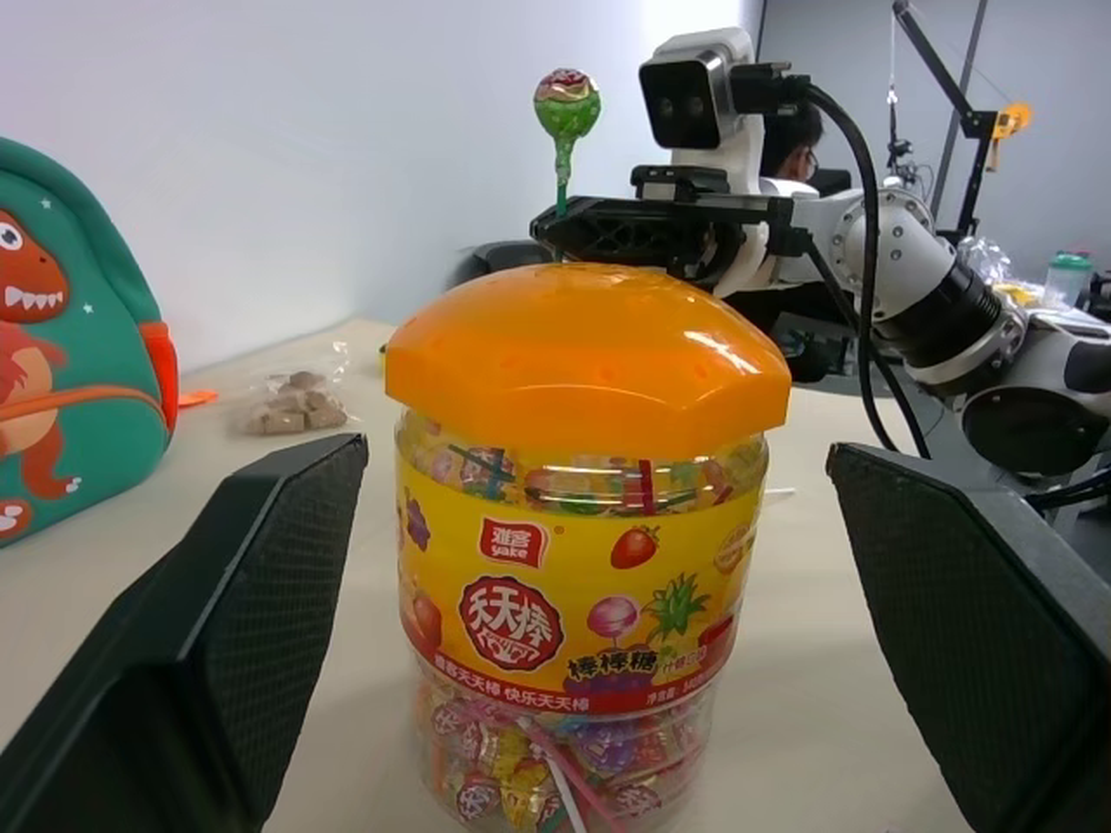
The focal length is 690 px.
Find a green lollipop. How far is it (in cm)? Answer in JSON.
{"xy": [568, 103], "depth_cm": 24.4}
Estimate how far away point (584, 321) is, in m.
0.192
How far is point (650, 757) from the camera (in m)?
0.228
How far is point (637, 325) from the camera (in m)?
0.192
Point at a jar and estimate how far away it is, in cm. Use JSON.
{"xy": [592, 408], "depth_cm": 17.7}
